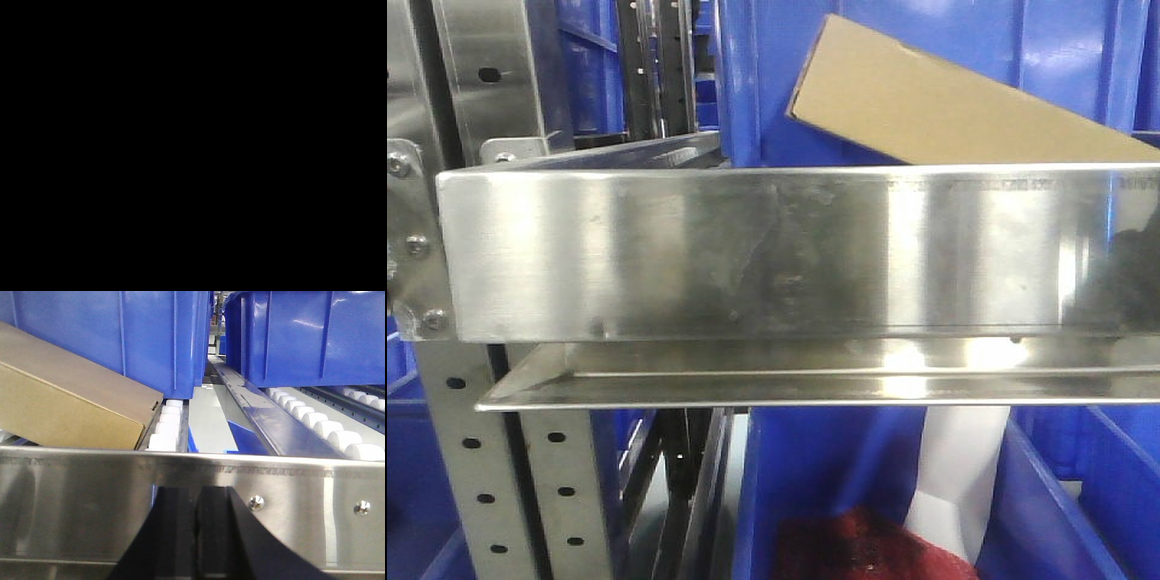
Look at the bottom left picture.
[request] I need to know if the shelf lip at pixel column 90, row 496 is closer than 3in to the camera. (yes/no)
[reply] no
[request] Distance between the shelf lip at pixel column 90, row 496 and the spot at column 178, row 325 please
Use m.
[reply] 0.251m
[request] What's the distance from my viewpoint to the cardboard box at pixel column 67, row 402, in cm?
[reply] 23.2cm
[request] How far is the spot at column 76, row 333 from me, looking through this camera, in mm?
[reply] 363mm
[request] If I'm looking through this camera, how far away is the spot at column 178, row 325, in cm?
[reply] 36.1cm
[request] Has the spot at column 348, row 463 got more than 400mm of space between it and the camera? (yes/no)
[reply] no
